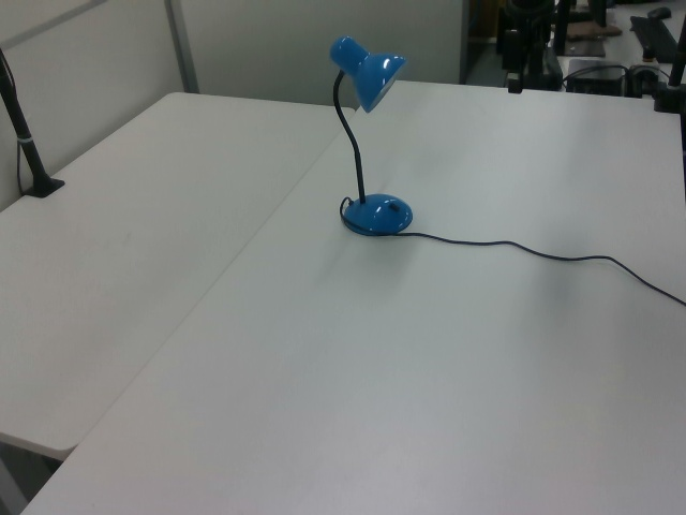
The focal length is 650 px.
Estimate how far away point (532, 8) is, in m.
0.97
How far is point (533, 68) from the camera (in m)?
1.10
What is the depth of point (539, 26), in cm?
102.1
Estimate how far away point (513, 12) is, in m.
0.99
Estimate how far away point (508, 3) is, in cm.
99.0
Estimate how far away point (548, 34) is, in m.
1.07
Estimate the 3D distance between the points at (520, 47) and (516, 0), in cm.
7.0
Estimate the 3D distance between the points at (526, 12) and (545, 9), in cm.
2.7
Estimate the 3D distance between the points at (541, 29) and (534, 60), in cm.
7.5
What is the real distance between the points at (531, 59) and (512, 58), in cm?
9.1
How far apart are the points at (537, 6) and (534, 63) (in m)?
0.14
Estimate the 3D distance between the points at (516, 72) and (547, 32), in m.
0.12
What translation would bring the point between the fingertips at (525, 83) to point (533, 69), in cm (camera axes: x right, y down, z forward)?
2.0, -3.0, 2.6
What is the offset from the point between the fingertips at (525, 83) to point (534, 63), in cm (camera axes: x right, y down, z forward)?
2.0, -3.8, 2.0
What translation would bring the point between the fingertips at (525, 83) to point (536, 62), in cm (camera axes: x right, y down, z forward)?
2.3, -3.9, 1.7
